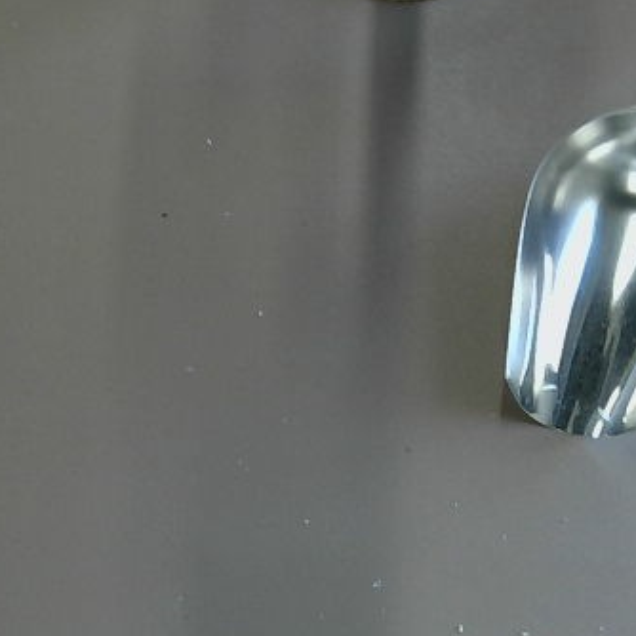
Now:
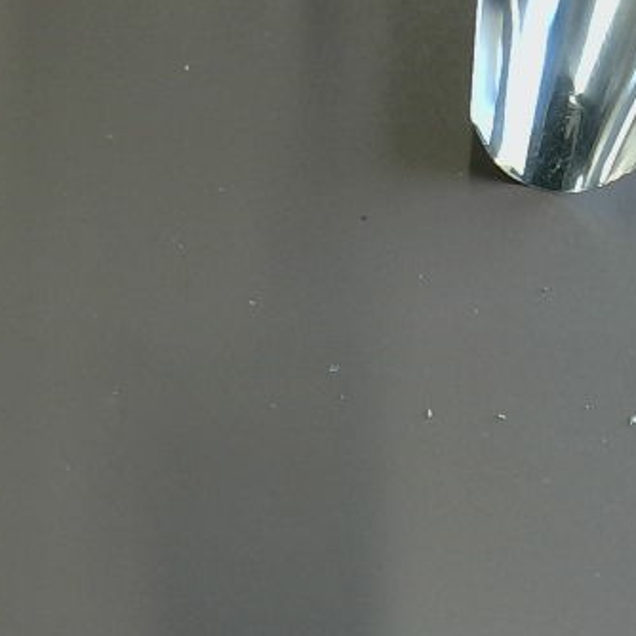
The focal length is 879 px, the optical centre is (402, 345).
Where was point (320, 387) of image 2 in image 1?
[365, 601]
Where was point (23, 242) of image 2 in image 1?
[109, 458]
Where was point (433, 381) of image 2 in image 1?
[465, 600]
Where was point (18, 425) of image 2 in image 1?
[92, 624]
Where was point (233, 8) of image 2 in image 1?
[303, 264]
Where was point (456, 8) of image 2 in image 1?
[493, 273]
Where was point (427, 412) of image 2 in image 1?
[459, 627]
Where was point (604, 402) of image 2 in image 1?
[616, 625]
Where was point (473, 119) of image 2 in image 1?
[506, 371]
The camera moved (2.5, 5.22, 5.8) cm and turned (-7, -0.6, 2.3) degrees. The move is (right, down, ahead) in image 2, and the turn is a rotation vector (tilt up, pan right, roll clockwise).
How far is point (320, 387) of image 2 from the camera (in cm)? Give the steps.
Same point in image 1: (365, 601)
Lens distortion: small
Without the rotation = (365, 601) rotated by (7, 0.6, -2.3) degrees = (383, 489)
Shift in y = 489 − 387 = 102 px
Pixels from centre = 489 − 345 = 144 px
Depth = (focal length × move down − pixels from centre × move ahead) ÷ shift = (879 × 5.22 − 144 × 5.8) ÷ 102 = (4588.38 − 835.2) ÷ 102 = 3753.18 ÷ 102 = 36.8 cm
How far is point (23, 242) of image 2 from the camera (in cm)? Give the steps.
Same point in image 1: (109, 458)
Lens distortion: small
Without the rotation = (109, 458) rotated by (7, 0.6, -2.3) degrees = (124, 361)
Shift in y = 361 − 242 = 119 px
Pixels from centre = 361 − 345 = 16 px
Depth = (focal length × move down − pixels from centre × move ahead) ÷ shift = (879 × 5.22 − 16 × 5.8) ÷ 119 = (4588.38 − 92.8) ÷ 119 = 4495.58 ÷ 119 = 37.8 cm
